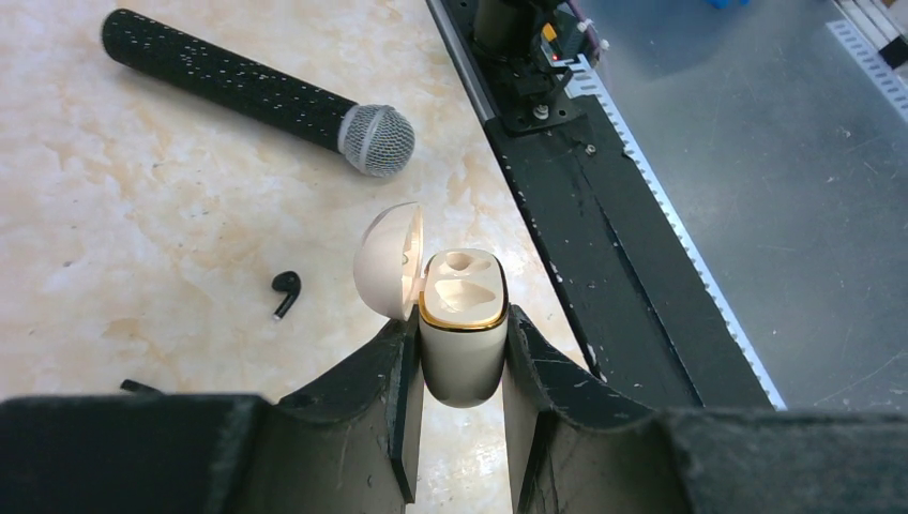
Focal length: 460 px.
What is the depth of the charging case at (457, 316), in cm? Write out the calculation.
Real size ≈ 5.0 cm
Edges: (381, 213), (500, 375)
Size in the image = √((500 − 381)² + (375 − 213)²) = 201 px
Depth = focal length × real size / size in the image = 460 × 5.0 / 201 = 11.4 cm
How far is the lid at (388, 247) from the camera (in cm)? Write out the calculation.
Real size ≈ 2.7 cm
Edges: (386, 314), (390, 207)
Size in the image = √((390 − 386)² + (314 − 207)²) = 107 px
Depth = focal length × real size / size in the image = 460 × 2.7 / 107 = 11.6 cm
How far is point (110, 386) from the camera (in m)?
0.264
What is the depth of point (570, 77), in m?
0.393
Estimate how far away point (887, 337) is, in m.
0.377
